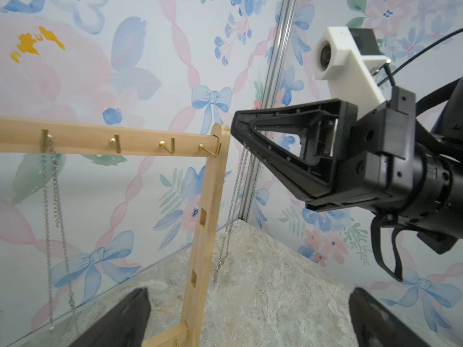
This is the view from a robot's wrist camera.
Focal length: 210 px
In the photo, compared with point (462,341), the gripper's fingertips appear higher.
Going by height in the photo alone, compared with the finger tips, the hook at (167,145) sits higher.
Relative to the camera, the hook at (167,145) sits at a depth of 203 mm.
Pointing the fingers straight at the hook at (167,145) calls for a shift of 79 mm left and 20 mm up.
